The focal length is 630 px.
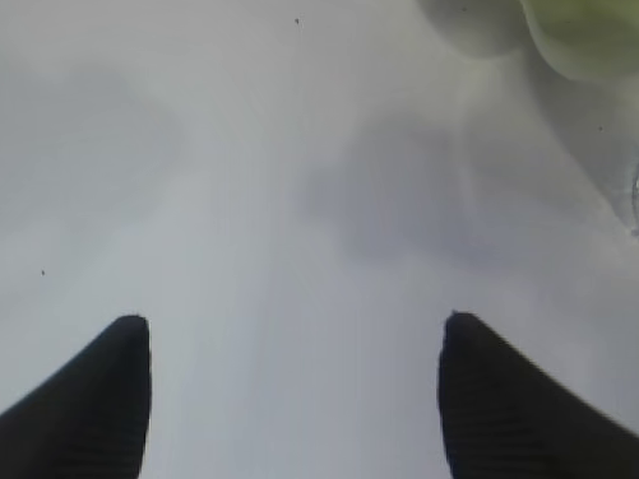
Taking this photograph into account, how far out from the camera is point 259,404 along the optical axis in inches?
10.54

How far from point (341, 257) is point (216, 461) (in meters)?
0.099

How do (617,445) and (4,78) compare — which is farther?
(4,78)

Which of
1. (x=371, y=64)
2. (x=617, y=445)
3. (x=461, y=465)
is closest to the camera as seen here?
(x=617, y=445)

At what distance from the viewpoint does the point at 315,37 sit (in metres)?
0.282

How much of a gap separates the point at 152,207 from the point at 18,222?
0.056 m

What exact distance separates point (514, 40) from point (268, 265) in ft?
0.507

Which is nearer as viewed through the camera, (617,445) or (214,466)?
(617,445)

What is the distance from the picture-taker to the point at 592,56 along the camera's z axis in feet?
0.946

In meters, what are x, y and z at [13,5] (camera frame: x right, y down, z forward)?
(-0.136, -0.104, 0.267)

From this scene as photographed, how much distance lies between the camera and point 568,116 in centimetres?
29.2

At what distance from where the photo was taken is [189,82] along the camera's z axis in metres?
0.274

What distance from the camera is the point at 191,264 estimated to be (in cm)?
26.8

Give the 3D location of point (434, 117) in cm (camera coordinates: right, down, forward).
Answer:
(5.2, -5.5, 28.5)

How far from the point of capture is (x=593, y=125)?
0.293m

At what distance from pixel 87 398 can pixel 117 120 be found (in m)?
0.204

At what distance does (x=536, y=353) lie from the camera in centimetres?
28.2

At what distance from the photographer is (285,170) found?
27.6 cm

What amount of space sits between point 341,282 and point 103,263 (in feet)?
0.334

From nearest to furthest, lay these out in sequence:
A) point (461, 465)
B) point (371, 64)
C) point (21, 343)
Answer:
point (461, 465), point (21, 343), point (371, 64)

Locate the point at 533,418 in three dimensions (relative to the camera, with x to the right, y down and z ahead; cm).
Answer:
(2.8, 2.3, 8.6)

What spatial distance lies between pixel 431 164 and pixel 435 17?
7.0 cm
